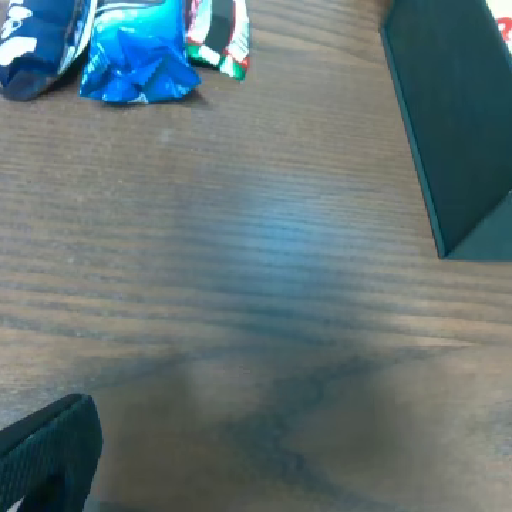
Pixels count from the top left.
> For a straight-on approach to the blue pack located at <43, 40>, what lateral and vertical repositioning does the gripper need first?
11.8 centimeters to the left and 6.9 centimeters up
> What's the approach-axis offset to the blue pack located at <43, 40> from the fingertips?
15.5 centimeters
